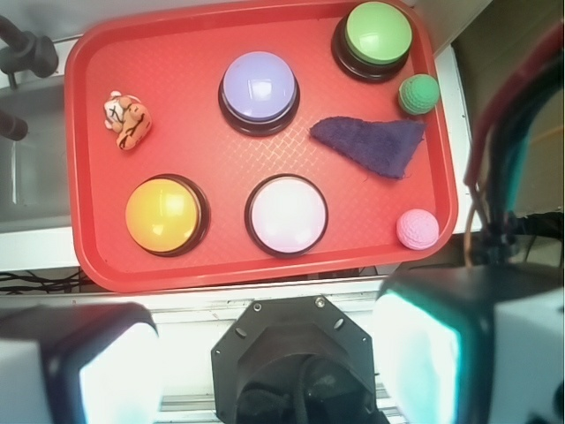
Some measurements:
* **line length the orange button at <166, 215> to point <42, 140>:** 20 cm.
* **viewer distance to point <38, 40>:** 29 cm.
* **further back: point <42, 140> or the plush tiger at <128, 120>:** Point <42, 140>.
